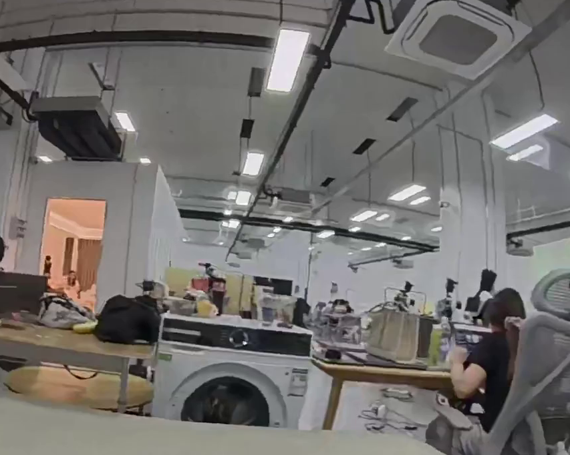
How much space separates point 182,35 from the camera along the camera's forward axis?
3.835 metres

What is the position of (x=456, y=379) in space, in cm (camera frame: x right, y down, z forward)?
(72.3, 54.8, 138.7)

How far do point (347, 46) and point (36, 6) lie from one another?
16.586ft

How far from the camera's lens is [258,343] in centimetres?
137.1

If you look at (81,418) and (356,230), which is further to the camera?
(356,230)

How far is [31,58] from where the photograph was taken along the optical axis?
16.666 ft

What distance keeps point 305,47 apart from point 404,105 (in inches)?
191.87

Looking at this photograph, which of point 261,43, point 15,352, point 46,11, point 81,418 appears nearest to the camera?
point 81,418

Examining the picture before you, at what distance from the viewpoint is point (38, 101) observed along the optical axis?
14.980 ft

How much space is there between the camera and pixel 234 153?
885.5 cm

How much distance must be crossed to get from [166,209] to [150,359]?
6373 millimetres

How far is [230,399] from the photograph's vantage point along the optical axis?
1344mm

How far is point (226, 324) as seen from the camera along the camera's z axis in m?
1.361

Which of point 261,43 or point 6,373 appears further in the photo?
point 261,43

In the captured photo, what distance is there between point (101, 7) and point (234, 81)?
3.105 m

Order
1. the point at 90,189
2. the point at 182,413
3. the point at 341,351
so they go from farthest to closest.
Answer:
the point at 90,189 > the point at 341,351 > the point at 182,413

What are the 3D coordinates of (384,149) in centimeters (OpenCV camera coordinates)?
(244.3, -187.0, 910.6)

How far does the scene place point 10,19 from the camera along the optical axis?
4506mm

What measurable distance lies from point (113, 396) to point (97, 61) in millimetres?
6868

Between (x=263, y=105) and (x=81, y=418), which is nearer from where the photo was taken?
(x=81, y=418)

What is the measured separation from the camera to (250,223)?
859.3 centimetres

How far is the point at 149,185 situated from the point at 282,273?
12.013 ft

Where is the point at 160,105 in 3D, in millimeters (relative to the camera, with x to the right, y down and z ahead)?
(-2596, -2806, 8017)
